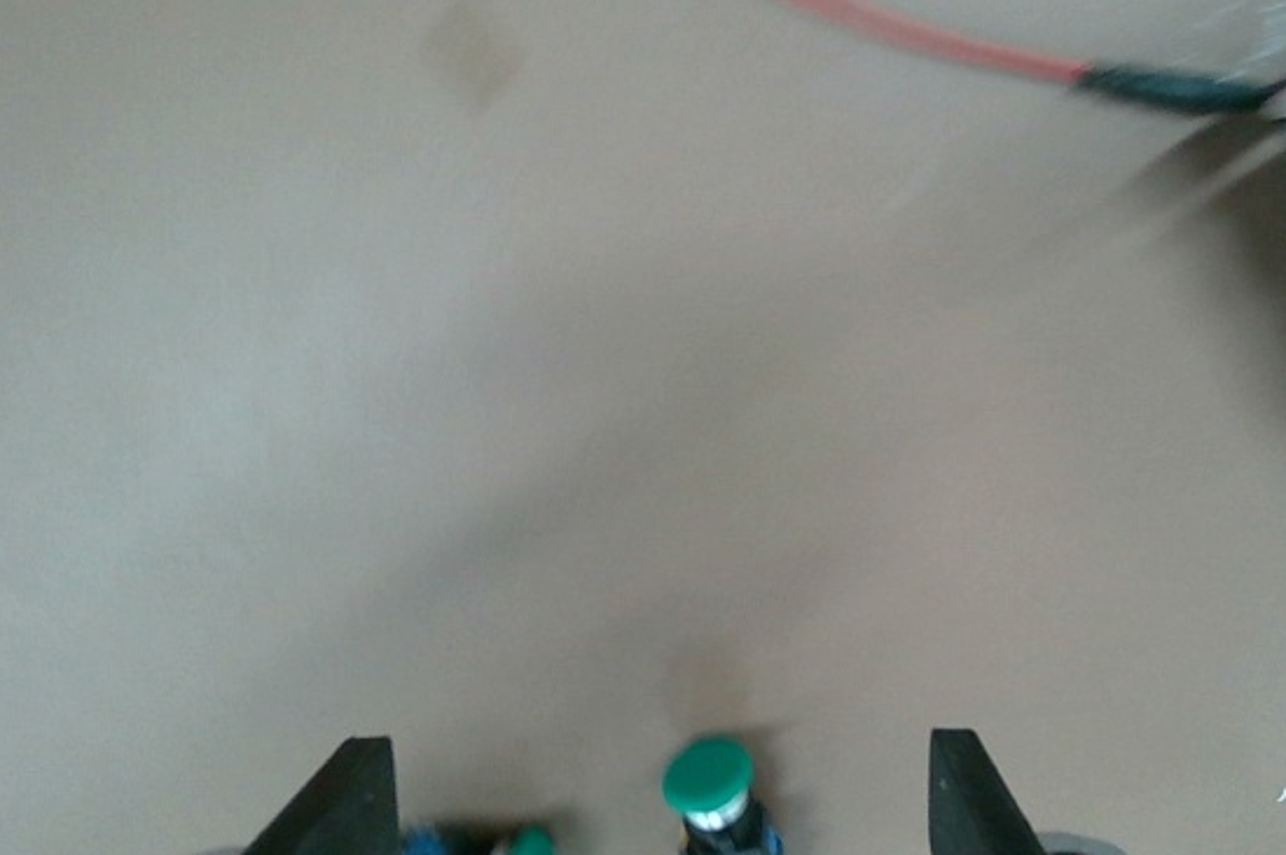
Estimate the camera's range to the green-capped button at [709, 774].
Around 0.38 metres.
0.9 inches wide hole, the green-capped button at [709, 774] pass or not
No
